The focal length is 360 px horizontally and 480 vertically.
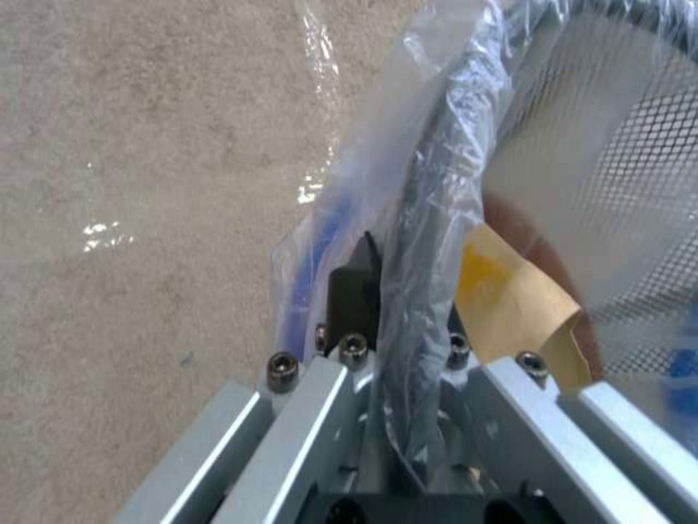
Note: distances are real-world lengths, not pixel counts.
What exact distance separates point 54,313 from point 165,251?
0.106 metres

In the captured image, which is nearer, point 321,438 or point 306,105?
point 321,438

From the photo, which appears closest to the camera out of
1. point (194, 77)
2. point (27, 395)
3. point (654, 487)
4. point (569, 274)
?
point (654, 487)

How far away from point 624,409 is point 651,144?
0.119 m

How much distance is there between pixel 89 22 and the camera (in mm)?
401

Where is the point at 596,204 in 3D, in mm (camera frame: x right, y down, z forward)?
(124, -21, 177)

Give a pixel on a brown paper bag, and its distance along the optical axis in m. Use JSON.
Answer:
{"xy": [516, 306], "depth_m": 0.145}

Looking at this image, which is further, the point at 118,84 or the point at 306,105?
the point at 306,105

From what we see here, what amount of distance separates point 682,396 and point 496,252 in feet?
0.392

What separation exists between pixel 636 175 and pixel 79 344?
0.440 metres

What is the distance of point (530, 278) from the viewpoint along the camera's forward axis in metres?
0.148

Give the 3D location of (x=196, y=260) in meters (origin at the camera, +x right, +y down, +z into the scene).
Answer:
(-0.169, 0.000, 0.391)

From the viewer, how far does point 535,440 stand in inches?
2.58

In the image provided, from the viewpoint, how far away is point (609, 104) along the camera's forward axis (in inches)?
5.50

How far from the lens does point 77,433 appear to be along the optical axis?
0.326 meters

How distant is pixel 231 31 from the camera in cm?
46.2

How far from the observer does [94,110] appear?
0.385 m

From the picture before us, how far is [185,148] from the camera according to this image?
411mm
